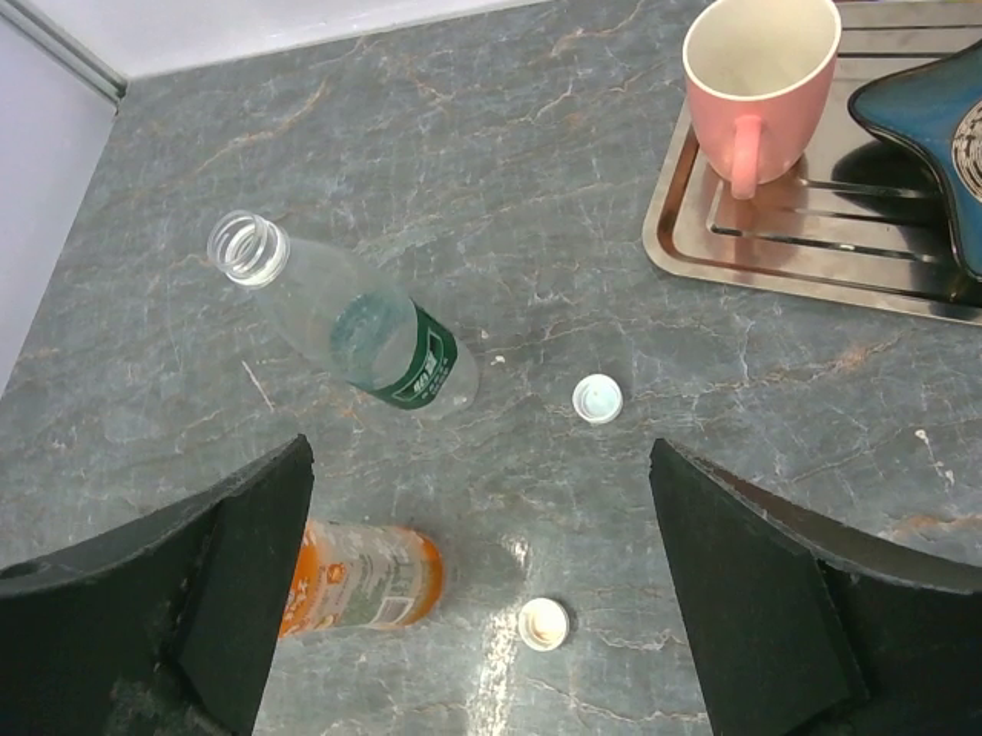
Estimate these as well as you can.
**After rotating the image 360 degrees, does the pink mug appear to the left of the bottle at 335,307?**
no

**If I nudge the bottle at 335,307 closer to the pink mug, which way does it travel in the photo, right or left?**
right

